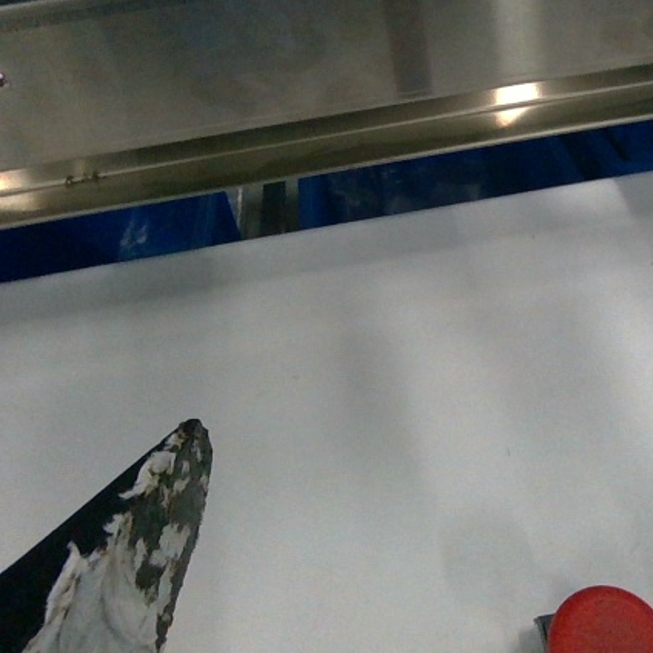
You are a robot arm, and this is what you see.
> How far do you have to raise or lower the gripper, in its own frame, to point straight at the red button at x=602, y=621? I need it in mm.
down by 110 mm
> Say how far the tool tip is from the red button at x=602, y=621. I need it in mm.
roughly 126 mm
